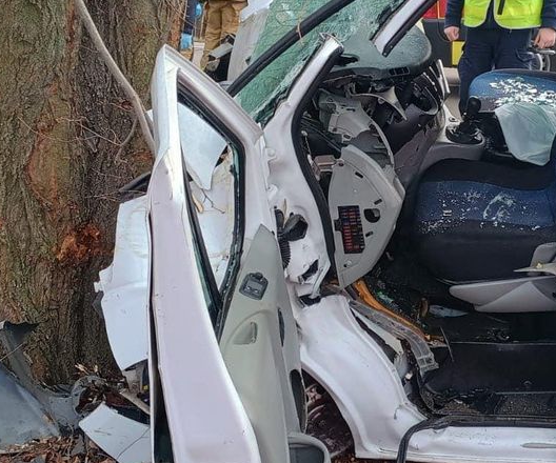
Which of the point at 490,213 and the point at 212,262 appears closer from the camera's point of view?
the point at 212,262

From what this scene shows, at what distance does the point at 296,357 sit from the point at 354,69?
3.30 feet

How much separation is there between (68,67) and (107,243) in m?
0.70

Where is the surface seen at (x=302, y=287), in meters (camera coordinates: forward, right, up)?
(2.55, 0.08, -0.18)

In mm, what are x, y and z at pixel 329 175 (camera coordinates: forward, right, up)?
(2745, 177, 195)

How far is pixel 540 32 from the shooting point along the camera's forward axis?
490 centimetres

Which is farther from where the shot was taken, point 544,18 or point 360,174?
point 544,18

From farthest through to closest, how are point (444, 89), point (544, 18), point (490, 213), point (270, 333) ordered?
point (544, 18) → point (444, 89) → point (490, 213) → point (270, 333)

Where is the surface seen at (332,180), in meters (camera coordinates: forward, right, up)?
(2.73, 0.19, 0.18)

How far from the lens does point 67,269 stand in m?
3.16

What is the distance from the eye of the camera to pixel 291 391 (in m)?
2.13

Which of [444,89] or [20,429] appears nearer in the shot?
[20,429]

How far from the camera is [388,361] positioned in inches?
103

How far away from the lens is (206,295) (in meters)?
1.94

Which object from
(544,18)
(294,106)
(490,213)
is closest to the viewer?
(294,106)

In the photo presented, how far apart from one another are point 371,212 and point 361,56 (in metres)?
0.54

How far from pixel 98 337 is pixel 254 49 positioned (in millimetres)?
1310

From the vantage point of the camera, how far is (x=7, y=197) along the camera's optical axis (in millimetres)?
3055

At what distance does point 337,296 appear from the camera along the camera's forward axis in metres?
2.65

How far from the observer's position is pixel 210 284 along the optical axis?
211cm

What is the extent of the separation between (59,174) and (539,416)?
192cm

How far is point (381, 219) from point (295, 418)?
2.87 ft

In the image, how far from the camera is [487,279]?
291 centimetres
